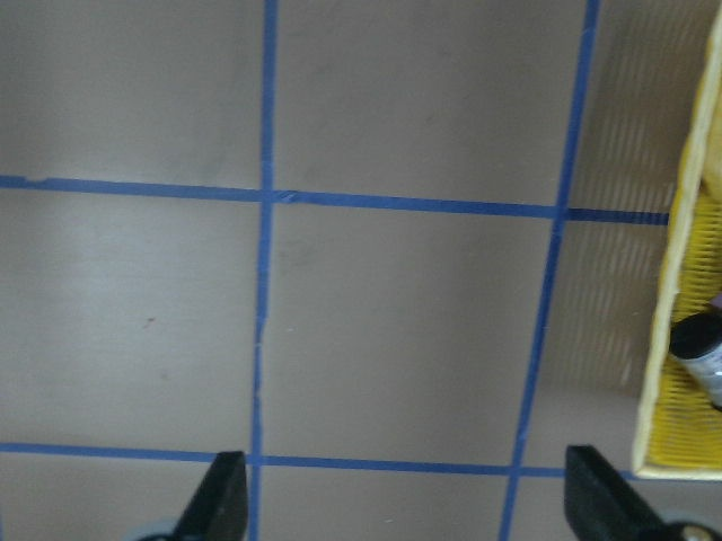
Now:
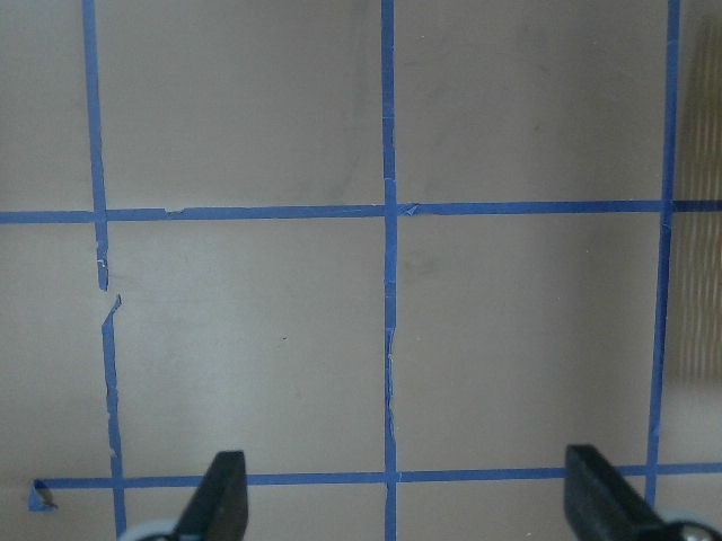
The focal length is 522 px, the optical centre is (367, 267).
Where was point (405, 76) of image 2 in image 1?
[287, 49]
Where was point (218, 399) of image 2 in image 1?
[82, 374]
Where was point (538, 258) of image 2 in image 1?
[420, 257]
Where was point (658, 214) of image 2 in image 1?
[549, 221]
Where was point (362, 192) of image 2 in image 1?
[236, 173]
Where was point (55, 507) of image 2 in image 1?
out of view
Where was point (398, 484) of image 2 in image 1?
[263, 466]
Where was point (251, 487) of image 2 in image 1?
[117, 460]
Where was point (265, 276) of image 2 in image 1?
[131, 254]
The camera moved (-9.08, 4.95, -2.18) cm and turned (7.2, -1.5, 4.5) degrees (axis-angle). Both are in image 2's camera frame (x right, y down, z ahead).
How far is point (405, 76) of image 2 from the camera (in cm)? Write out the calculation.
Match in image 1: (287, 49)
Lens distortion: small
Corrected for the turn = (287, 49) rotated by (-7.2, 1.5, -4.5) degrees = (290, 129)
Disparity in x = 290 − 405 = -115 px
Pixels from centre = 290 − 367 = -77 px
Depth = (focal length × move right − pixels from centre × move ahead) / disparity = (522 × (-9.08) − (-77) × (-2.18)) / (-115) = (-4739.76 − 167.86) / (-115) = -4907.62 / (-115) = 42.7 cm
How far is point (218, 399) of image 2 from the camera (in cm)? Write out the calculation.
Match in image 1: (82, 374)
Lens distortion: small
Corrected for the turn = (82, 374) rotated by (-7.2, 1.5, -4.5) degrees = (101, 465)
Disparity in x = 101 − 218 = -117 px
Pixels from centre = 101 − 367 = -266 px
Depth = (focal length × move right − pixels from centre × move ahead) / disparity = (522 × (-9.08) − (-266) × (-2.18)) / (-117) = (-4739.76 − 579.88) / (-117) = -5319.64 / (-117) = 45.5 cm
